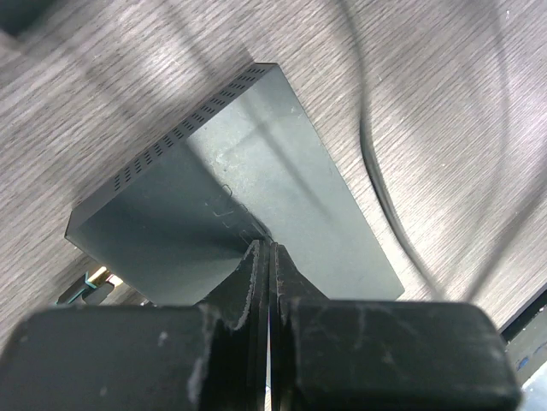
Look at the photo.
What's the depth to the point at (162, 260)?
about 12.9 centimetres
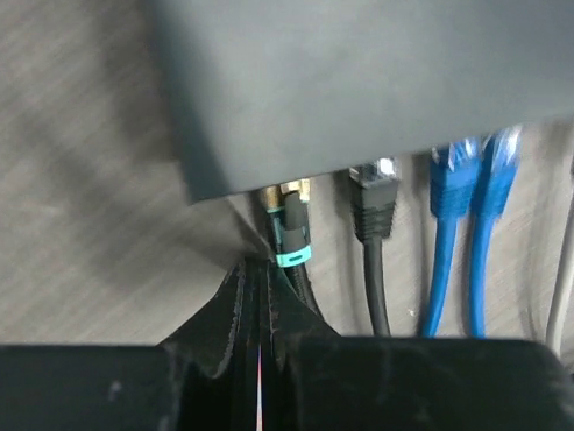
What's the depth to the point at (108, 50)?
about 11.0 centimetres
